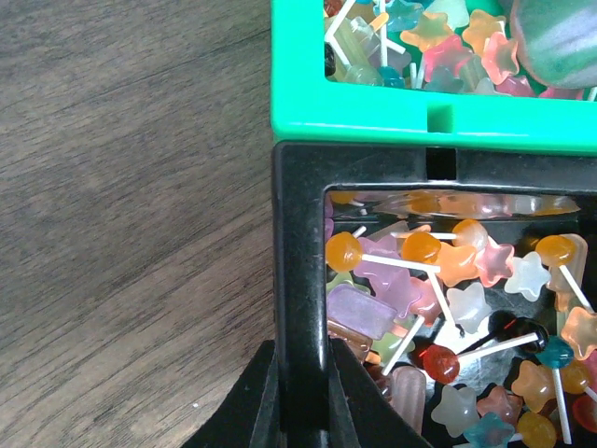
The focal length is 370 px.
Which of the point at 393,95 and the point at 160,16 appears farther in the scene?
the point at 160,16

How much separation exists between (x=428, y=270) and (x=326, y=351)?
79 mm

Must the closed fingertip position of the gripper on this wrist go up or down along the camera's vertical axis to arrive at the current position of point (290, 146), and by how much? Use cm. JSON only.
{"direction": "up", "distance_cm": 5.0}

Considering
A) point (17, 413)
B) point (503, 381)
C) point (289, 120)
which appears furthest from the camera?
point (503, 381)

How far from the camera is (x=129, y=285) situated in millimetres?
137

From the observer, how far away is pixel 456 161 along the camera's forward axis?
7.5 centimetres

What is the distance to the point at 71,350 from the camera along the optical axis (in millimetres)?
132

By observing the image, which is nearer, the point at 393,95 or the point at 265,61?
the point at 393,95

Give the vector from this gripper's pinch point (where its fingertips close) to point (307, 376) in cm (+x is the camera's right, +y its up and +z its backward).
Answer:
(0.0, 0.5, 2.3)

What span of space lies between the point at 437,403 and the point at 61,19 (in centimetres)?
20.9

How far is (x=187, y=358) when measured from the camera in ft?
0.458

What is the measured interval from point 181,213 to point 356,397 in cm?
10.3

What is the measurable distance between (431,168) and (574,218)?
0.376 ft

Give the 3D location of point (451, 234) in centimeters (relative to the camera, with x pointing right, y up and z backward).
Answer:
(5.7, -0.3, -14.0)

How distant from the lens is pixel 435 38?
148mm

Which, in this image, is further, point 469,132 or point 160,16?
point 160,16

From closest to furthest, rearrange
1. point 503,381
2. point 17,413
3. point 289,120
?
1. point 289,120
2. point 17,413
3. point 503,381

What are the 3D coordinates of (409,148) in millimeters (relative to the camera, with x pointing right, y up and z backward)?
(22, 16, -73)

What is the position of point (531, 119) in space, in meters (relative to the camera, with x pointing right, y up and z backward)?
(0.048, 0.023, -0.076)

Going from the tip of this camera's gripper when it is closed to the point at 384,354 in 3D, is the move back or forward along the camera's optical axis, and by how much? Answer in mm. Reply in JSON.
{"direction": "forward", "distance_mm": 43}

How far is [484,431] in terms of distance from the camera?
5.70 inches

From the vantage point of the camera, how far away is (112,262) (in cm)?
13.6

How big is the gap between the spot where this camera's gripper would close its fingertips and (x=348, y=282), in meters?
0.045

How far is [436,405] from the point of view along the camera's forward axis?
145 millimetres

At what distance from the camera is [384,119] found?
0.071m

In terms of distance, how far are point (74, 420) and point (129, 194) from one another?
0.085 metres
